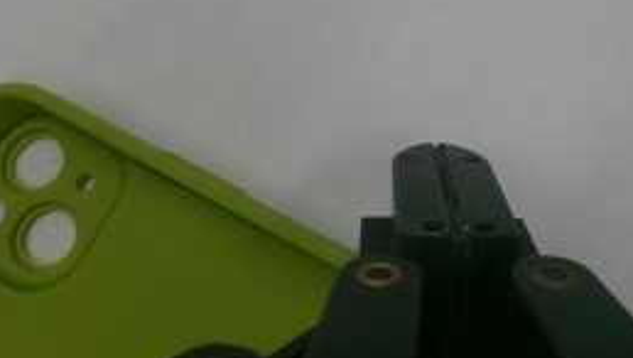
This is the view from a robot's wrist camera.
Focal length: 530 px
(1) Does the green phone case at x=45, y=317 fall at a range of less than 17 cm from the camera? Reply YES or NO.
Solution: YES
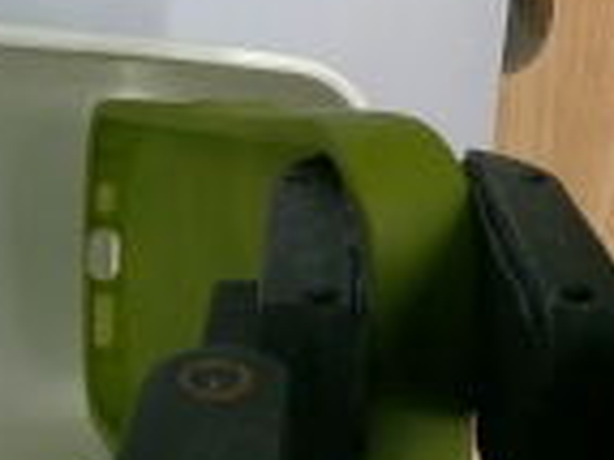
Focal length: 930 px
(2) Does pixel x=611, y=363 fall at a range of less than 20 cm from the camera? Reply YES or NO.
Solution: YES
